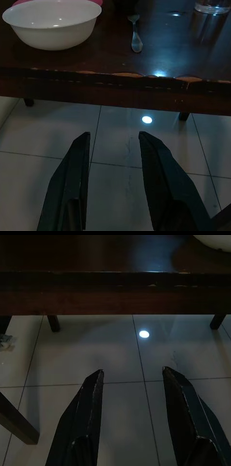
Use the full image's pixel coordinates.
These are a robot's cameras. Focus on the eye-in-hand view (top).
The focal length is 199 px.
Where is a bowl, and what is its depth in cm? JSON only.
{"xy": [51, 22], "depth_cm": 35.6}
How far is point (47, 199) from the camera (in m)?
0.069
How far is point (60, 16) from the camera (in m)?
0.357
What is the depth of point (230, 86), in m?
0.229
